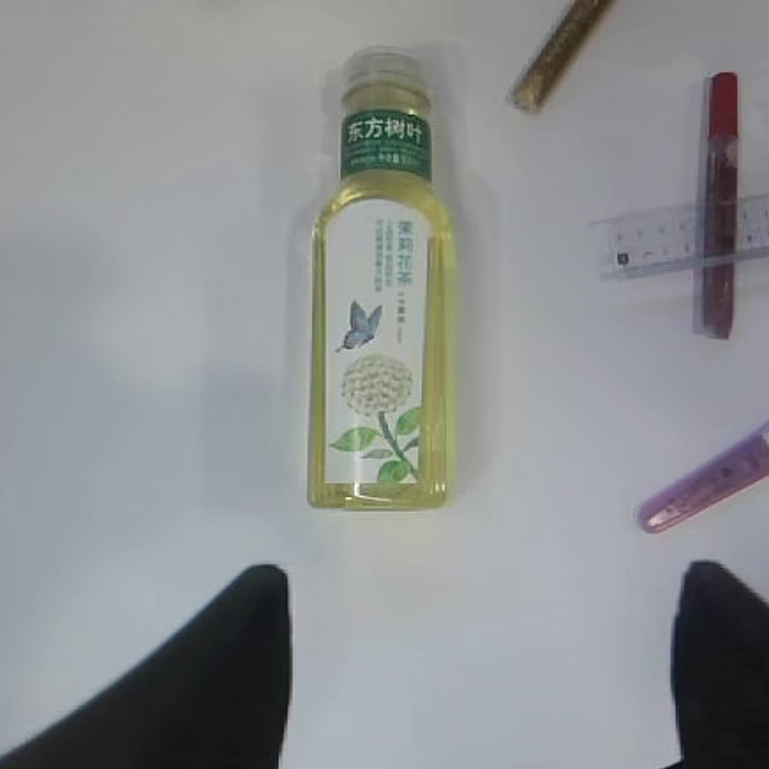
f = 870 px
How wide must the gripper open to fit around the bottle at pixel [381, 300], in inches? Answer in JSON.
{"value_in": 2.4}

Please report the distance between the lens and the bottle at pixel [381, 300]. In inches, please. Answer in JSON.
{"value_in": 14.0}

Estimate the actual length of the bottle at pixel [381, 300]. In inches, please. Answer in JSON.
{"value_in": 7.9}

